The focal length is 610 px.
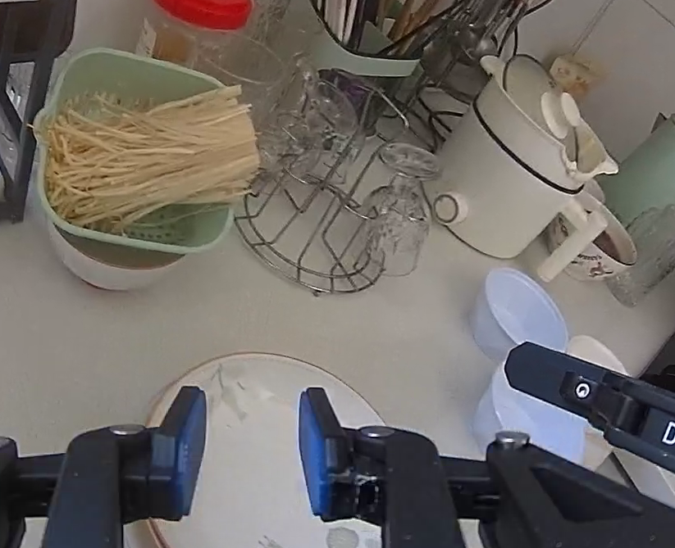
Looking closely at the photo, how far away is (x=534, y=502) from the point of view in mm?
81

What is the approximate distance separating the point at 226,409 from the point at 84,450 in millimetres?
330

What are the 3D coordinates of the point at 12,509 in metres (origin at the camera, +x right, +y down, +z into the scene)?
(-0.050, 0.038, 0.082)

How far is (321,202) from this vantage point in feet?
2.131

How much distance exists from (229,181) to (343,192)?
28.9 centimetres

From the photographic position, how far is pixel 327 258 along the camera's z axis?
1.953 feet

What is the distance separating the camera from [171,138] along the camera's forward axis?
0.386 m

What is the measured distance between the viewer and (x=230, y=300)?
0.502 meters

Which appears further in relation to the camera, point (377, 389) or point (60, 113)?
point (377, 389)

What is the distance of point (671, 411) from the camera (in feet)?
0.521

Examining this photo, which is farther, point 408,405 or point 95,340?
point 408,405

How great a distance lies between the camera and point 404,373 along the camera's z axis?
1.804 feet

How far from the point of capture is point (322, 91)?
55.1 centimetres

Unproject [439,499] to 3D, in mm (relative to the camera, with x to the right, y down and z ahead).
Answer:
(15, 32, 82)

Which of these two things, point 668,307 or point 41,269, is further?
point 668,307

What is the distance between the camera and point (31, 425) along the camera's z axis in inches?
13.69

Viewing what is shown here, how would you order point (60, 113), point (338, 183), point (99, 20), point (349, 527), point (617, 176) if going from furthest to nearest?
point (617, 176)
point (338, 183)
point (99, 20)
point (349, 527)
point (60, 113)

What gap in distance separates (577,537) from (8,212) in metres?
0.470

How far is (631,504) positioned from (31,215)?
18.87 inches

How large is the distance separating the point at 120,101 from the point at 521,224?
0.488m

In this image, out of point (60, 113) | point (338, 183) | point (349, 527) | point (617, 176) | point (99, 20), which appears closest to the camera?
point (60, 113)

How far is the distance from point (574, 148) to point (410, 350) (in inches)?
14.81

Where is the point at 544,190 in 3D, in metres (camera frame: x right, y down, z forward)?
(0.238, -0.093, 0.672)
